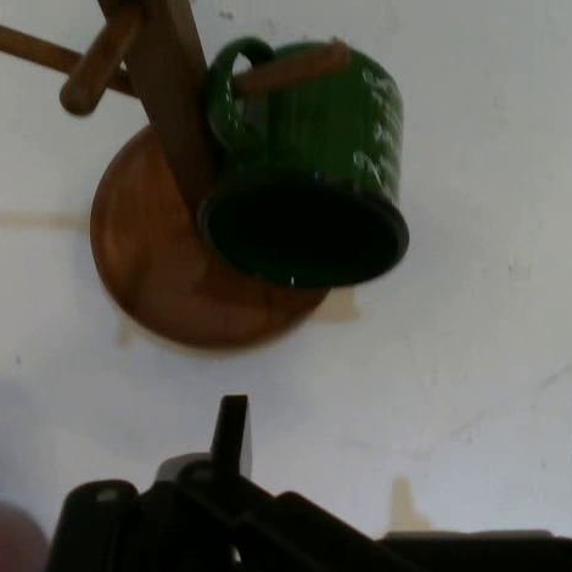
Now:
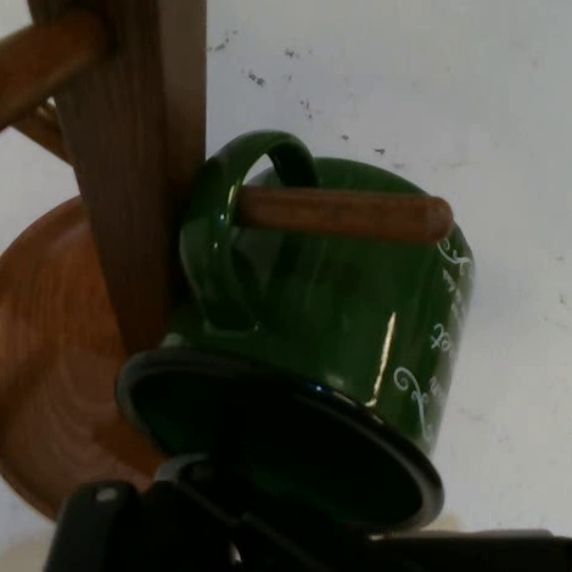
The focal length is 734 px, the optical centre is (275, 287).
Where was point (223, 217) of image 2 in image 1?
[228, 97]
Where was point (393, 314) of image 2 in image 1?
[342, 130]
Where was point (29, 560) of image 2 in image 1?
[180, 381]
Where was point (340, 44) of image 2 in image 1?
out of view
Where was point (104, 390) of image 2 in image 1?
[190, 261]
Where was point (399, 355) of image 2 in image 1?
[351, 152]
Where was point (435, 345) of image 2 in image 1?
[378, 137]
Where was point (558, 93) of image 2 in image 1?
out of view
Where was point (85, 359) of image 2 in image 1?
[172, 246]
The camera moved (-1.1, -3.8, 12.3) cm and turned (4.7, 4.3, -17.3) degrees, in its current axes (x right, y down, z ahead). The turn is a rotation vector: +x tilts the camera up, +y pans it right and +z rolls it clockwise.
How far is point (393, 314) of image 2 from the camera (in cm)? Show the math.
In image 1: (342, 130)
Lens distortion: small
Without the rotation = (342, 130) rotated by (-4.7, -4.3, 17.3) degrees = (321, 210)
Shift in y = 210 − 314 = -104 px
Pixels from centre = 210 − 287 = -77 px
Depth = (focal length × move down − pixels from centre × move ahead) / shift = (734 × (-3.8) − (-77) × 12.3) / (-104) = (-2789.2 − (-947.1)) / (-104) = -1842.1 / (-104) = 17.7 cm
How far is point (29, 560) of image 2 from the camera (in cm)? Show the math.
In image 1: (180, 381)
Lens distortion: small
Without the rotation = (180, 381) rotated by (-4.7, -4.3, 17.3) degrees = (89, 402)
Shift in y = 402 − 560 = -158 px
Pixels from centre = 402 − 287 = 115 px
Depth = (focal length × move down − pixels from centre × move ahead) / shift = (734 × (-3.8) − 115 × 12.3) / (-158) = (-2789.2 − 1414.5) / (-158) = -4203.7 / (-158) = 26.6 cm
